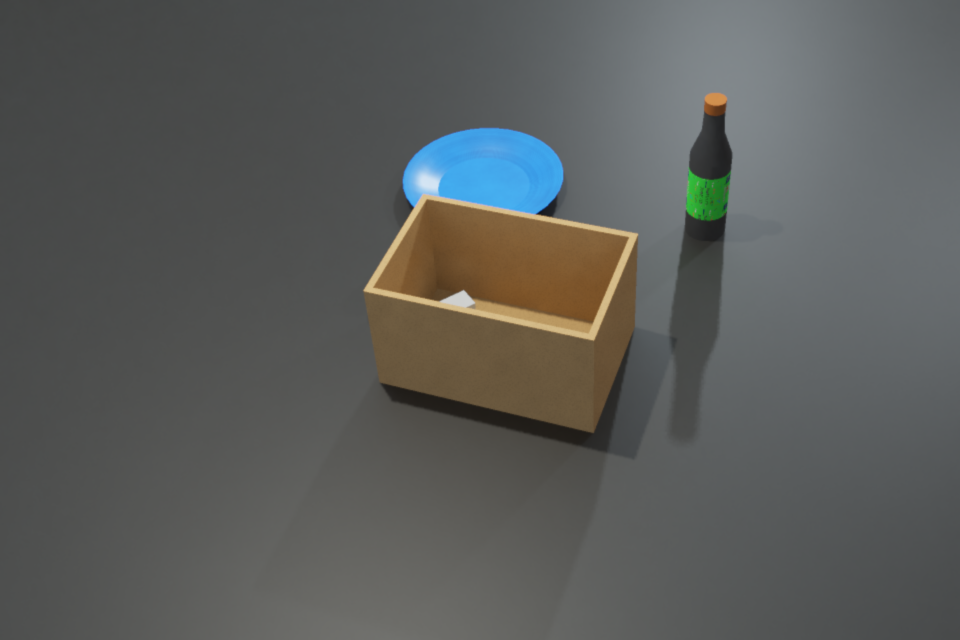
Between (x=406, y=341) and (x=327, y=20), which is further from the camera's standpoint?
(x=327, y=20)

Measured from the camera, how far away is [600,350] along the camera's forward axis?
5.002 feet

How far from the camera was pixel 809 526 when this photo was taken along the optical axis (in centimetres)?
147.1

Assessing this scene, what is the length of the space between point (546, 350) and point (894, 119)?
2.818ft

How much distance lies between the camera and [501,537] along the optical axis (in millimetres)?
1487

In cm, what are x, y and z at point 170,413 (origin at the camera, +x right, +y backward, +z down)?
(-41.3, -166.2, 12.5)

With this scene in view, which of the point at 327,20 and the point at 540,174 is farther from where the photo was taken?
the point at 327,20

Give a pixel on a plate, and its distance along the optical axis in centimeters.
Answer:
(486,170), 198.6 centimeters

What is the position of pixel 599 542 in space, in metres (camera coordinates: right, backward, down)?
(0.142, -1.473, 0.263)

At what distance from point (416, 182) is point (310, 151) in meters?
0.22

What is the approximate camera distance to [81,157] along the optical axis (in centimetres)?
208.5

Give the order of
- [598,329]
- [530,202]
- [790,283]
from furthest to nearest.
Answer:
[530,202]
[790,283]
[598,329]

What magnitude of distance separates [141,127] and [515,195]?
2.234 feet

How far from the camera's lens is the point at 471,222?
66.23 inches

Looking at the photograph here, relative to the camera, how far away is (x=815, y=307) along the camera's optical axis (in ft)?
5.67

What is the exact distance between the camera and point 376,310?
1577mm

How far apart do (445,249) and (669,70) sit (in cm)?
65.8

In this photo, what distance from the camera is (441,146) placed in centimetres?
201.3
